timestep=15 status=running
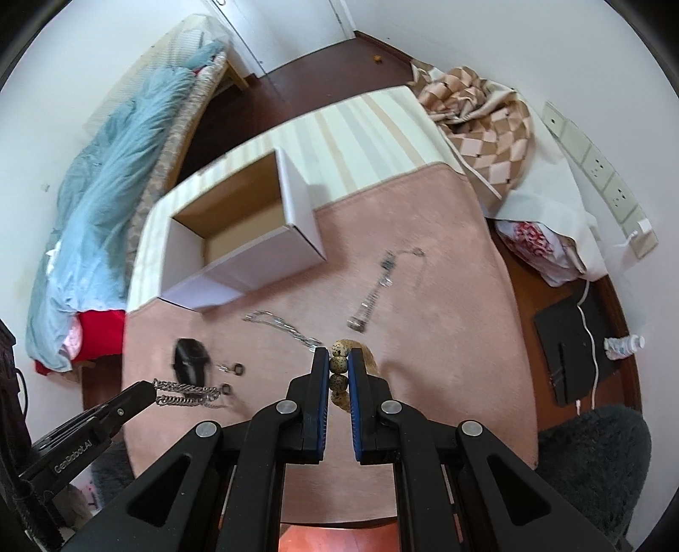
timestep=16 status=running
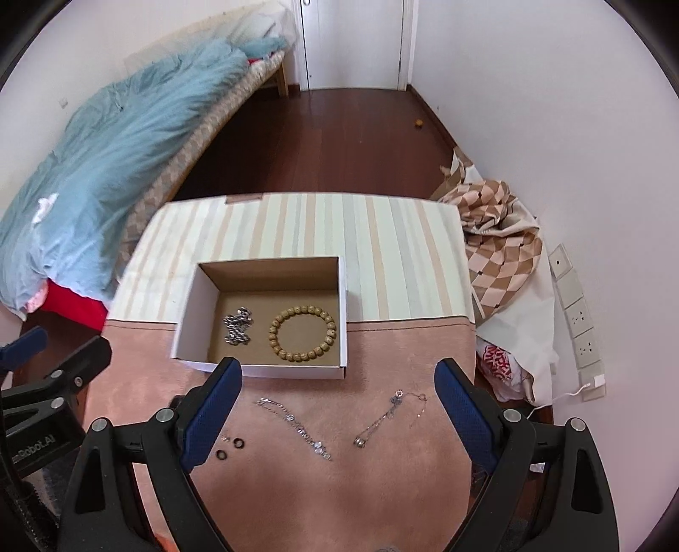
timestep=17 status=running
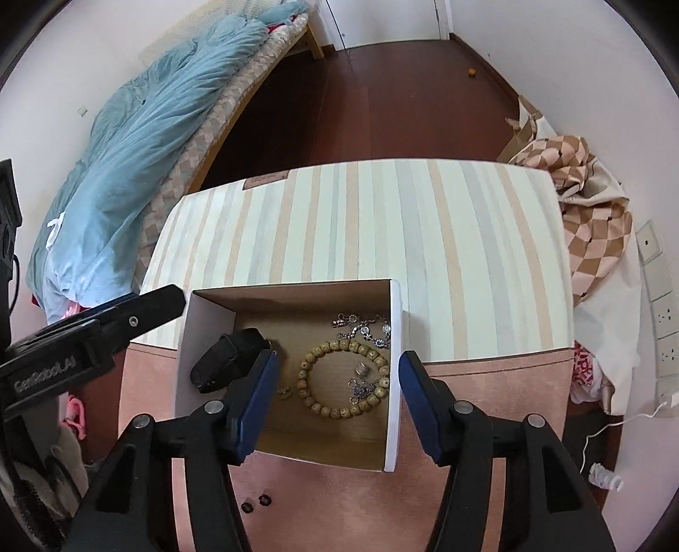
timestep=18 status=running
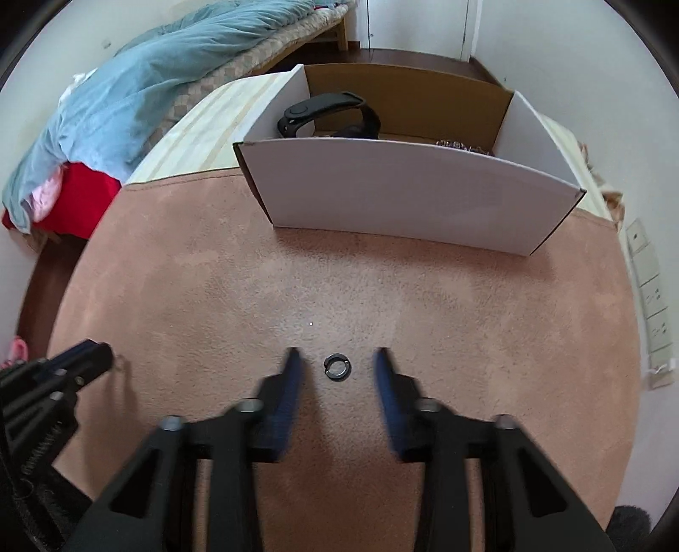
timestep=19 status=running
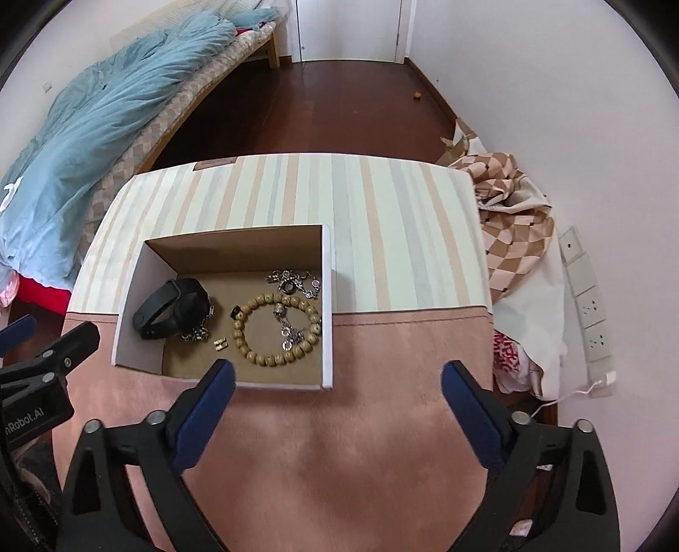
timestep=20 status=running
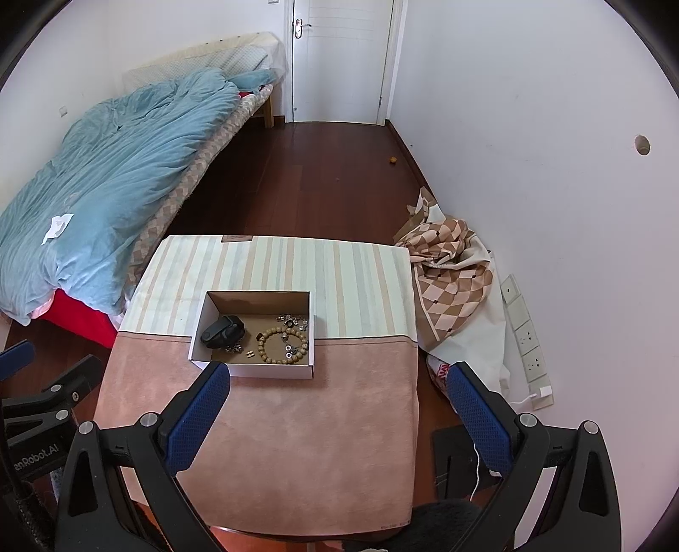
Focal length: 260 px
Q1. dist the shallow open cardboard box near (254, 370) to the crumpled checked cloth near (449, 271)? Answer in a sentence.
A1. From the shallow open cardboard box near (254, 370) to the crumpled checked cloth near (449, 271) it is 72.8 cm.

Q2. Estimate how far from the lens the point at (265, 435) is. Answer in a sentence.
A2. The distance from the camera to the point at (265, 435) is 33.8 cm.

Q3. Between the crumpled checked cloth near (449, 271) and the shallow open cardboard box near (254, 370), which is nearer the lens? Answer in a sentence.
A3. Comparing the shallow open cardboard box near (254, 370) with the crumpled checked cloth near (449, 271), the nearer to the camera is the shallow open cardboard box.

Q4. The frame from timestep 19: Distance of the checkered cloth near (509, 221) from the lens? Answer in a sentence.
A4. Along the camera's viewing axis, the checkered cloth near (509, 221) is 57.1 cm out.

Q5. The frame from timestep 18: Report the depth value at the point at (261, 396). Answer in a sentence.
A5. The point at (261, 396) sits 8.2 cm from the camera.

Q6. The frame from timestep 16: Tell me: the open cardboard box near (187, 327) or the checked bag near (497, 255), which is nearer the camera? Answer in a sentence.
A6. Between the open cardboard box near (187, 327) and the checked bag near (497, 255), the one closer to the camera is the open cardboard box.

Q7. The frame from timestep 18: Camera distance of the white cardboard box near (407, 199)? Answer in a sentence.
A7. The z-distance from the camera to the white cardboard box near (407, 199) is 12.5 cm.

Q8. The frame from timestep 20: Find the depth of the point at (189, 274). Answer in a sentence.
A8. The camera's distance to the point at (189, 274) comes out to 49.3 cm.

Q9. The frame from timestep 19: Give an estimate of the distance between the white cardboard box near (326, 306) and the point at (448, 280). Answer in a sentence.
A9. The white cardboard box near (326, 306) and the point at (448, 280) are 15.2 cm apart.

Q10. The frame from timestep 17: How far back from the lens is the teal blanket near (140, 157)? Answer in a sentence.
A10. The range from the camera to the teal blanket near (140, 157) is 36.1 cm.

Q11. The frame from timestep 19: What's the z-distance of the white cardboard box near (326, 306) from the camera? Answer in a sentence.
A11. Relative to the camera, the white cardboard box near (326, 306) sits at a depth of 17.1 cm.

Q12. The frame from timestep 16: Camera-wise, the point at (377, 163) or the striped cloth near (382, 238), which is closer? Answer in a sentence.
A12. Checking the point at (377, 163) against the striped cloth near (382, 238), the one with less depth is the striped cloth near (382, 238).

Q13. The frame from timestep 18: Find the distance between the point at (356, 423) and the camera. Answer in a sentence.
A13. Judging by eye, the point at (356, 423) is 11.8 cm from the camera.

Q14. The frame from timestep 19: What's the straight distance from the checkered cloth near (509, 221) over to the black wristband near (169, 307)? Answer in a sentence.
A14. A string stretched from the checkered cloth near (509, 221) to the black wristband near (169, 307) would measure 73.8 cm.

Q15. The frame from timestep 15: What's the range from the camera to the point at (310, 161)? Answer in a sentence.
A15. The point at (310, 161) is at a depth of 32.9 cm.

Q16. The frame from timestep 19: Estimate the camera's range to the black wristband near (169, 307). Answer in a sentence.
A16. The range from the camera to the black wristband near (169, 307) is 19.9 cm.

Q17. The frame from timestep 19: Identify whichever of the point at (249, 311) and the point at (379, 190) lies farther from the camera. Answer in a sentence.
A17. When the point at (249, 311) and the point at (379, 190) are compared by camera distance, the farther is the point at (379, 190).

